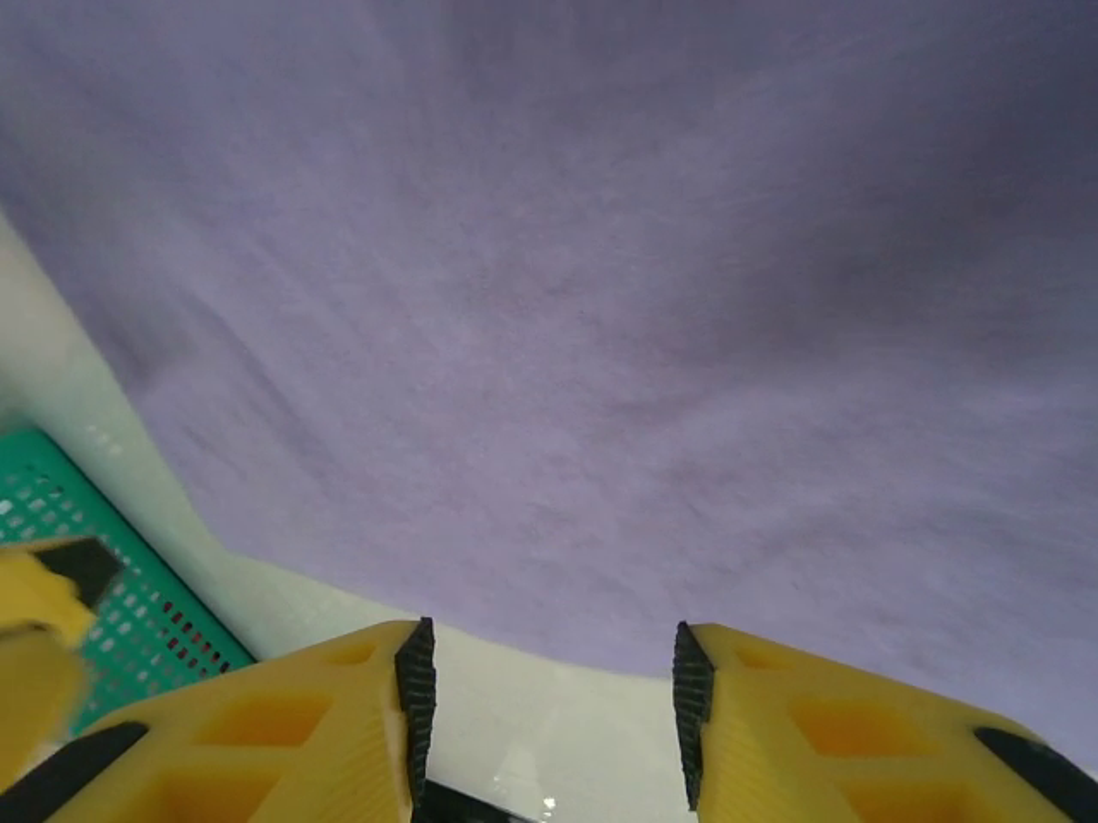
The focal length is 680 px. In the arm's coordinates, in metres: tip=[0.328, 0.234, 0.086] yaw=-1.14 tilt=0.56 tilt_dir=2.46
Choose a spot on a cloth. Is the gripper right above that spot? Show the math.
Cloth: at (620, 292)
Where the gripper would land: (714, 395)
Gap right in the picture ≈ -0.024 m
Gap up in the picture ≈ 0.015 m
Picture right, in the arm's axes = (cos(yaw), sin(yaw)) = (cos(-1.14), sin(-1.14)) = (0.418, -0.909)
Picture up, in the arm's axes = (-sin(yaw), cos(yaw)) = (0.909, 0.418)
Move = gap right × picture right + gap up × picture up = -0.024 × (0.418, -0.909) + 0.015 × (0.909, 0.418) = (0.004, 0.028) m
New position = tip + move = (0.328, 0.234) + (0.004, 0.028) = (0.332, 0.262) m
Distance to move = √(0.004² + 0.028²) = 0.028 m
Lined up (within 0.02 m)? 0.028 ≥ 0.02, so no
